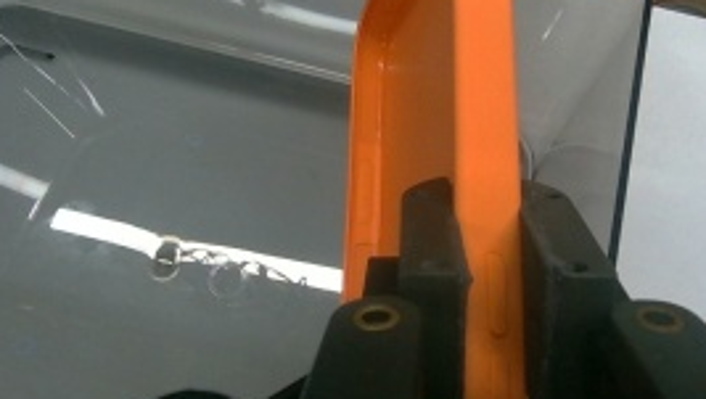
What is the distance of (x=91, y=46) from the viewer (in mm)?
233

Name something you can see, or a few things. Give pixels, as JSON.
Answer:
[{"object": "orange phone case", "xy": [450, 83]}]

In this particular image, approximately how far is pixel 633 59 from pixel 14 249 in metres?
0.198

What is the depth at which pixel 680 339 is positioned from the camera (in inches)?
2.41

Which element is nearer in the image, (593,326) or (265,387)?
(593,326)

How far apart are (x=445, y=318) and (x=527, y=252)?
0.059 ft

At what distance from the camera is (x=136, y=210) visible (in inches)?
8.19

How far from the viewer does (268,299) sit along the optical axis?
194 millimetres

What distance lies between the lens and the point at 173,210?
207 millimetres

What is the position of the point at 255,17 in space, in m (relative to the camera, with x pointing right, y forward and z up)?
(-0.038, 0.235, 0.072)

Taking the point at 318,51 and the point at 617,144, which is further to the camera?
the point at 318,51

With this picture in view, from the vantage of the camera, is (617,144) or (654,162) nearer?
(617,144)

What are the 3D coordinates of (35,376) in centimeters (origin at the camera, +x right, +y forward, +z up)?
(-9.7, 19.0, -5.5)

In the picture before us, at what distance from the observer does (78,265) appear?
0.202 metres

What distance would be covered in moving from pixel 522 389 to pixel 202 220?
147 millimetres

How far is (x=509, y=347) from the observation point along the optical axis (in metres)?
0.083

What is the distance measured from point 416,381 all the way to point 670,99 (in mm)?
201

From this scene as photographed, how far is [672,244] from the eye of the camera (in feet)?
0.629
